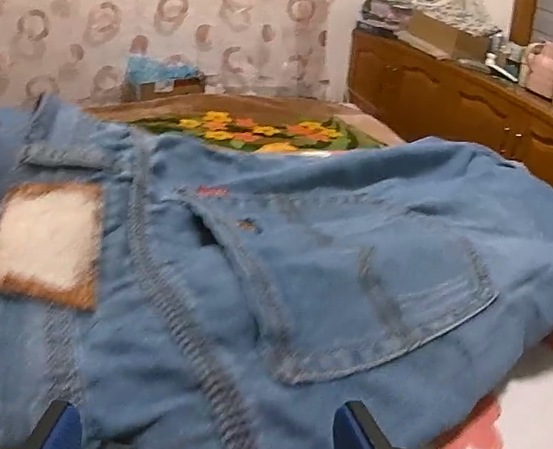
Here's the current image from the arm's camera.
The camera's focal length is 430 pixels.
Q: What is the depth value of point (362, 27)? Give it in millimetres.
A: 2061 millimetres from the camera.
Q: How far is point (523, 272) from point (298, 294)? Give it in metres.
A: 0.148 metres
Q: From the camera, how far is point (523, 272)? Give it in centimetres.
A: Looks like 23.3 centimetres.
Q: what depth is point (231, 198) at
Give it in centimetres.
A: I'd say 27.0 centimetres.
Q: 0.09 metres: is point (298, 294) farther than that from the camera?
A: yep
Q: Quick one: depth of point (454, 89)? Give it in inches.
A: I'd say 62.8 inches.
